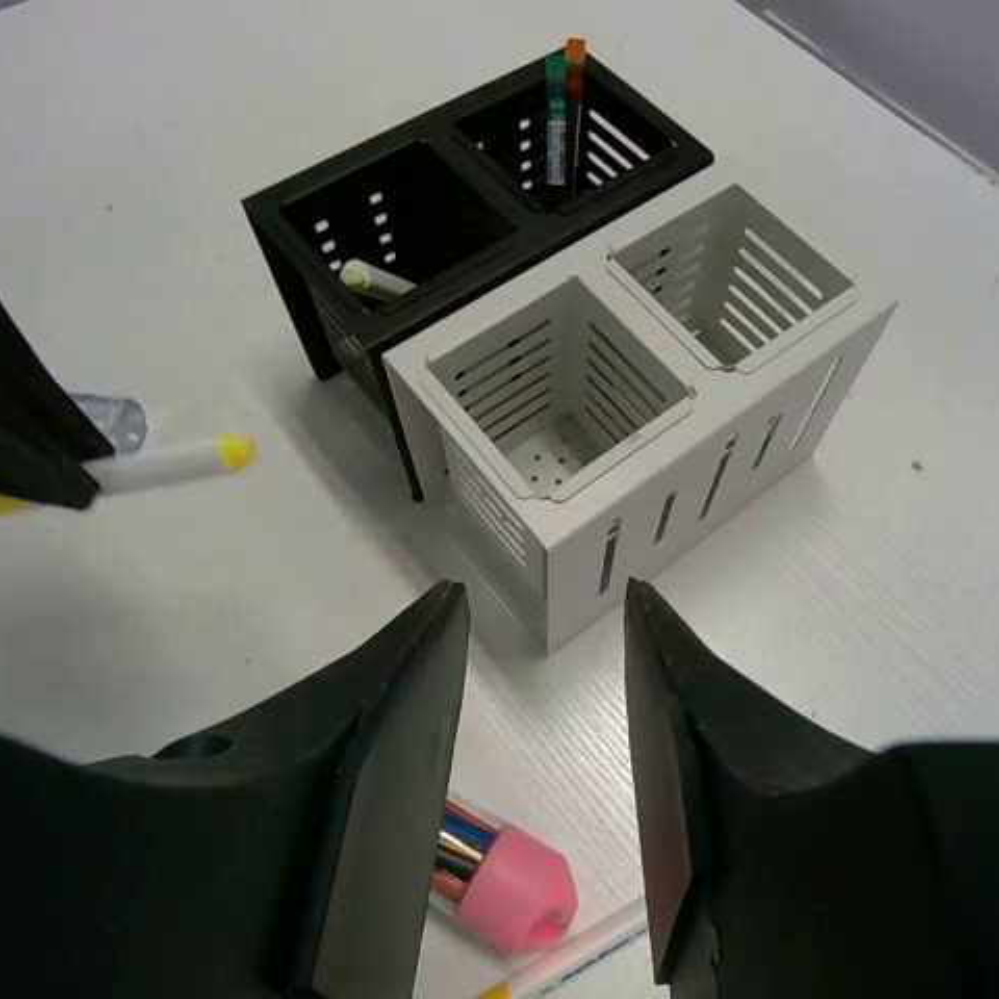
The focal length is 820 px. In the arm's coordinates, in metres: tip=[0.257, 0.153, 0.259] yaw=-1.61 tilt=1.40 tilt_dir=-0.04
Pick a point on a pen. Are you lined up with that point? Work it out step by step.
Pen: pixel (571, 958)
Where the gripper would land if it went straight down: (547, 818)
Gap right in the image ~ 0.011 m
Gap up in the image ~ -0.056 m
Image right, in the arm's axes = (cos(yaw), sin(yaw)) = (cos(-1.61), sin(-1.61)) = (-0.039, -0.999)
Image up, in the arm's axes = (-sin(yaw), cos(yaw)) = (0.999, -0.039)
Move = gap right * image right + gap up * image up = 0.011 * (-0.039, -0.999) + (-0.056) * (0.999, -0.039) = (-0.056, -0.009) m
Target = tip + move = (0.257, 0.153) + (-0.056, -0.009) = (0.201, 0.144) m
Distance to move = sqrt((-0.056)**2 + (-0.009)**2) = 0.057 m
Lined up (within 0.02 m)? 0.057 >= 0.02, so no
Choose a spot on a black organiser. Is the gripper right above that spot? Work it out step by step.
Black organiser: pixel (442, 198)
Where the gripper would land if it went straight down: (547, 818)
Gap right in the image ~ -0.058 m
Gap up in the image ~ 0.262 m
Image right, in the arm's axes = (cos(yaw), sin(yaw)) = (cos(-1.61), sin(-1.61)) = (-0.039, -0.999)
Image up, in the arm's axes = (-sin(yaw), cos(yaw)) = (0.999, -0.039)
Move = gap right * image right + gap up * image up = -0.058 * (-0.039, -0.999) + 0.262 * (0.999, -0.039) = (0.264, 0.048) m
Target = tip + move = (0.257, 0.153) + (0.264, 0.048) = (0.521, 0.201) m
Distance to move = sqrt(0.264**2 + 0.048**2) = 0.268 m
Lined up (within 0.02 m)? 0.268 >= 0.02, so no
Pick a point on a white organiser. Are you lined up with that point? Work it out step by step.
White organiser: pixel (608, 404)
Where the gripper would land if it went straight down: (547, 818)
Gap right in the image ~ 0.024 m
Gap up in the image ~ 0.175 m
Image right, in the arm's axes = (cos(yaw), sin(yaw)) = (cos(-1.61), sin(-1.61)) = (-0.039, -0.999)
Image up, in the arm's axes = (-sin(yaw), cos(yaw)) = (0.999, -0.039)
Move = gap right * image right + gap up * image up = 0.024 * (-0.039, -0.999) + 0.175 * (0.999, -0.039) = (0.174, -0.031) m
Target = tip + move = (0.257, 0.153) + (0.174, -0.031) = (0.431, 0.122) m
Distance to move = sqrt(0.174**2 + (-0.031)**2) = 0.177 m
Lined up (within 0.02 m)? 0.177 >= 0.02, so no
